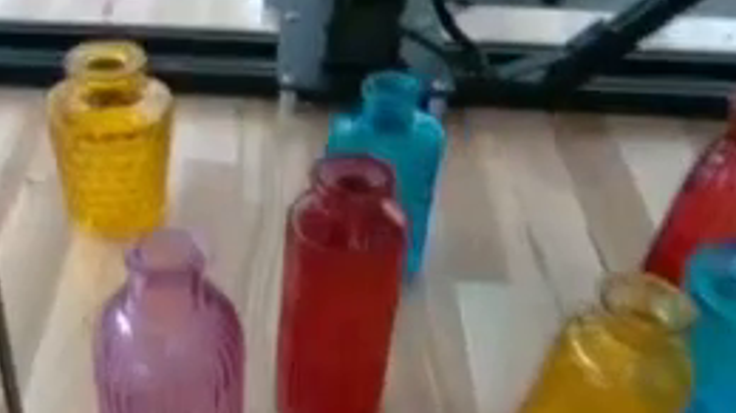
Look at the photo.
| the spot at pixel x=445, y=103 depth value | 27.5 inches |
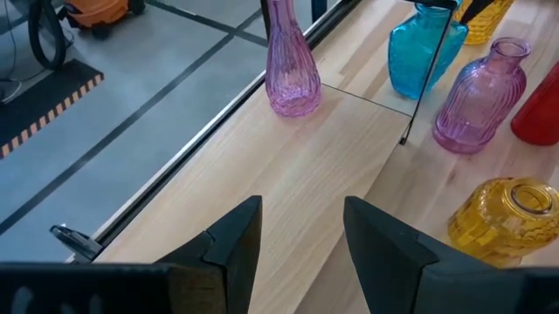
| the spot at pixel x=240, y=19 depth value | 85.5 inches |
